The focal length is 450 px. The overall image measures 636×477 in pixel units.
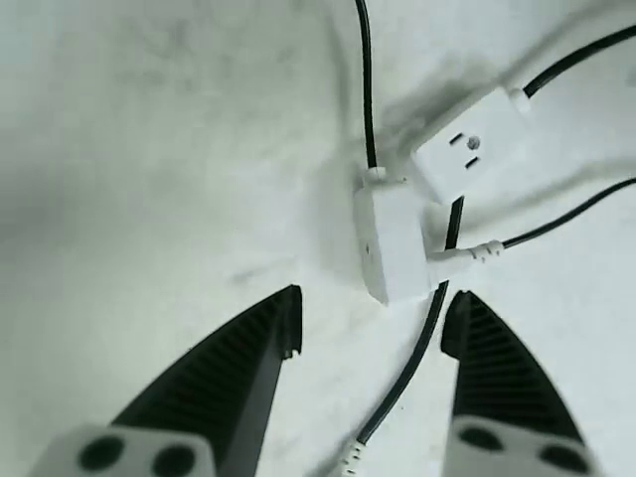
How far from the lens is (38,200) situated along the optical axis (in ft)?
0.61

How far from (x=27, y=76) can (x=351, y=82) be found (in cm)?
13.0

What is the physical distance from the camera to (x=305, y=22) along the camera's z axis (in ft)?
0.63

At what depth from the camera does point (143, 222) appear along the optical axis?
193mm

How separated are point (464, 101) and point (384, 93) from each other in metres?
0.04

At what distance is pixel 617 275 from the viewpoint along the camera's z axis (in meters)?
0.23

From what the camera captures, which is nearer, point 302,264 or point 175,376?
point 175,376

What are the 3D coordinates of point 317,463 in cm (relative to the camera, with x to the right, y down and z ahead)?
(0.2, 11.5, 22.7)

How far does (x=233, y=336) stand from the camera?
108 mm

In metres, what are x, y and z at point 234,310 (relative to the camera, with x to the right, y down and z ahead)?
(-0.036, 0.035, 0.205)

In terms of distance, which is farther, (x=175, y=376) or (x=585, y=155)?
(x=585, y=155)

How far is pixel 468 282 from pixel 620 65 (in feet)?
0.41

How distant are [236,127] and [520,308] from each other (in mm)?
161

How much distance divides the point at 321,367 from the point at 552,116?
160 millimetres

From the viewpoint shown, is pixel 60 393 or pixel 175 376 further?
pixel 60 393

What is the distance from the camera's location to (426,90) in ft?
0.66

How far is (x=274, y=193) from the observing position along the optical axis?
0.20 metres

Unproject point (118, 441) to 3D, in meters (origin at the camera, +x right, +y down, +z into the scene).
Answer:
(-0.032, 0.034, 0.074)

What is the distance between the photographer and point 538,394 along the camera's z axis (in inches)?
3.44

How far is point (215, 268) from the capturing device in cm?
20.0

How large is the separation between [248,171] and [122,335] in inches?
3.58
